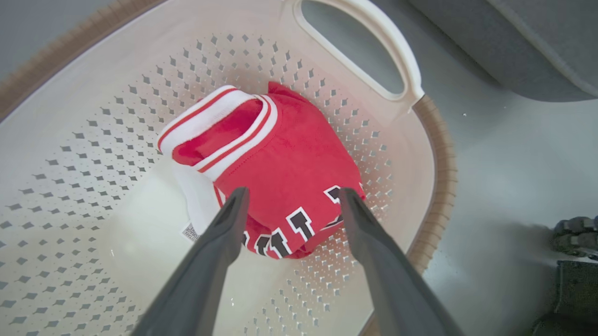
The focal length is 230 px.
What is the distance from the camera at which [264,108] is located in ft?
0.634

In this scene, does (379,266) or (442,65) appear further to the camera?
(442,65)

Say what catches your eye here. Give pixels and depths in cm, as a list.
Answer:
- red garment (289, 159): 17.4 cm

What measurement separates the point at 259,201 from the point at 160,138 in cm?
10.5

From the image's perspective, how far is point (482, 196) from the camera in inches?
13.59

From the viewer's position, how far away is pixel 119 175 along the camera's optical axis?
220 mm

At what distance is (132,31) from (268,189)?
0.442 feet

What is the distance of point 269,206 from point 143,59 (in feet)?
0.452

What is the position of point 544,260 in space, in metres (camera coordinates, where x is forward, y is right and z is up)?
(0.333, 0.382, -0.151)

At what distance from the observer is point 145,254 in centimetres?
24.3

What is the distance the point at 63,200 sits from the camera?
0.587 ft

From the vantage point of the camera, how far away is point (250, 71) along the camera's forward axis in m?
0.218

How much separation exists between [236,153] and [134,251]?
7.07 inches

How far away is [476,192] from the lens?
1.131 feet

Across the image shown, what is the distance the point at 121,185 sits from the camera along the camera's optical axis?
22.8 cm

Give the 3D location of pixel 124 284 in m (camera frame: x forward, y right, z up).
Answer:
(0.229, -0.179, -0.125)

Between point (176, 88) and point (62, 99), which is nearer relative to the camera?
point (62, 99)

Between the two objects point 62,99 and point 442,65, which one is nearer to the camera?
point 62,99
